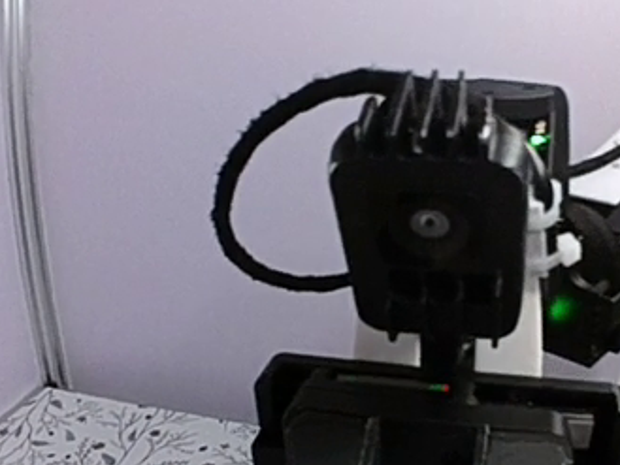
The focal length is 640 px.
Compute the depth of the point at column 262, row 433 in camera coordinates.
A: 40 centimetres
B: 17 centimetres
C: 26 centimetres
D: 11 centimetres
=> B: 17 centimetres
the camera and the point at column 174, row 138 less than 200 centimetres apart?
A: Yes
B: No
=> A: Yes
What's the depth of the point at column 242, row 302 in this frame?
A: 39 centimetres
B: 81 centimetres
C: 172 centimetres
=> B: 81 centimetres
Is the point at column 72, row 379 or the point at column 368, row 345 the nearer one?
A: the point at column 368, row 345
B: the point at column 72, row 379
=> A: the point at column 368, row 345
